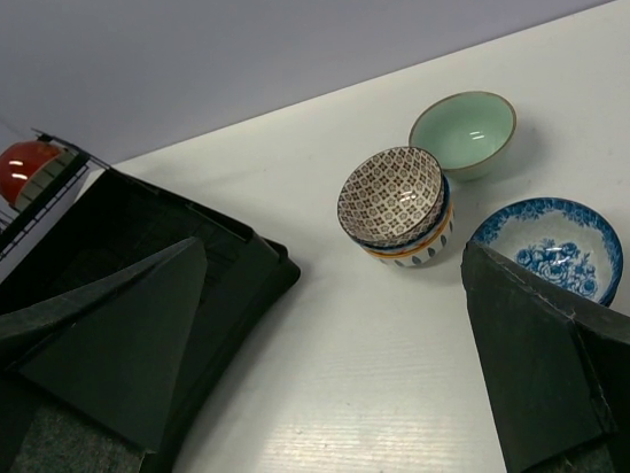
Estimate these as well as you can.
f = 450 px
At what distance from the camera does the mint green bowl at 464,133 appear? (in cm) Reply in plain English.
Maybe 54.0cm.
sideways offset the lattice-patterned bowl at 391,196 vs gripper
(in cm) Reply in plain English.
About 5.1cm right.
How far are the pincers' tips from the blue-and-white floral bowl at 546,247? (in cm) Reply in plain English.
Estimated at 31.5cm.
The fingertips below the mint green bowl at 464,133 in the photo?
Yes.
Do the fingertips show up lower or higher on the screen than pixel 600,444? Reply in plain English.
In the picture, the fingertips appear higher than pixel 600,444.
